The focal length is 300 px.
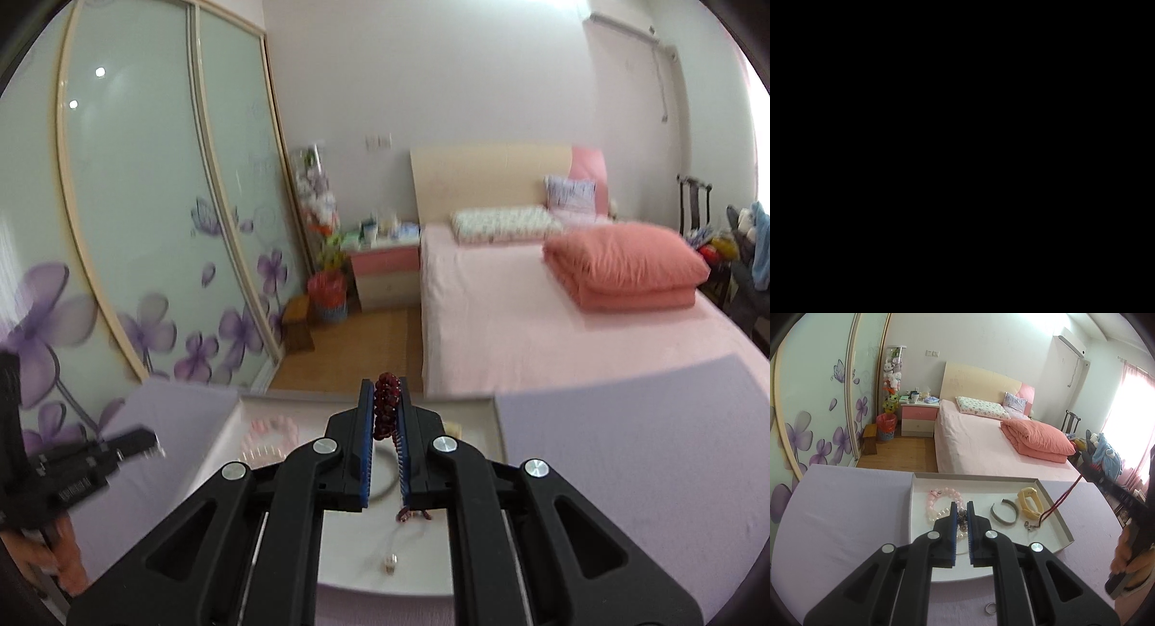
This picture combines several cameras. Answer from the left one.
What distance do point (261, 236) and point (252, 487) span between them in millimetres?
1771

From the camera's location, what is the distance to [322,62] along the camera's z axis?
60.15 inches

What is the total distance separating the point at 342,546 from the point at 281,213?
2.000 metres

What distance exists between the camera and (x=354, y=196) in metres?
2.021

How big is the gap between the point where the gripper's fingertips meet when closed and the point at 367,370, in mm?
1442

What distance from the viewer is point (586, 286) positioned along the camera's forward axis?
926mm

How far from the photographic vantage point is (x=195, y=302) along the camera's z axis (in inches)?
43.01

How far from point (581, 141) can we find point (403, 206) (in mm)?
1496

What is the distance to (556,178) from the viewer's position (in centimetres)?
165.1

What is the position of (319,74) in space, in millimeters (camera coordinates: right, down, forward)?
(-459, -1695, 1581)

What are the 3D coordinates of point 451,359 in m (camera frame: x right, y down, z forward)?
(0.198, 0.139, 0.856)

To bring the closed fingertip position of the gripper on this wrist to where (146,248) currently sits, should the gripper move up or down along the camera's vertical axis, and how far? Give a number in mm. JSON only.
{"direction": "up", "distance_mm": 273}

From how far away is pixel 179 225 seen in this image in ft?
3.271

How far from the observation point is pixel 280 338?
5.749 feet

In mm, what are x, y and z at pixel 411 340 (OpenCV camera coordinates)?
(158, 160, 1695)

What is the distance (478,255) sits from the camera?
1481mm

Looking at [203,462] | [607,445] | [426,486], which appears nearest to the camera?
[426,486]

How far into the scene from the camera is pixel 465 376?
0.792 meters

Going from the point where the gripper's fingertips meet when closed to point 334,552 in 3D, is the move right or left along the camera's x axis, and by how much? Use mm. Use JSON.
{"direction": "left", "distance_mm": 44}

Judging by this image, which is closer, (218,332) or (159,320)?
(159,320)

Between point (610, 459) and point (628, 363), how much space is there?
27.09 inches

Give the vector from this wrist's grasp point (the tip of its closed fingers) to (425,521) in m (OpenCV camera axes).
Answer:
(0.035, 0.146, 0.083)

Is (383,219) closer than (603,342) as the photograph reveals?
No

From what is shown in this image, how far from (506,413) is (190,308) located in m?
1.226

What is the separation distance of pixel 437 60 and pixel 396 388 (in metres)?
2.243

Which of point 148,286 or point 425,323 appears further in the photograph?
point 425,323

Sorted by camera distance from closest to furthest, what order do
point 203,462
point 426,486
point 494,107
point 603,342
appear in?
point 426,486 < point 203,462 < point 603,342 < point 494,107
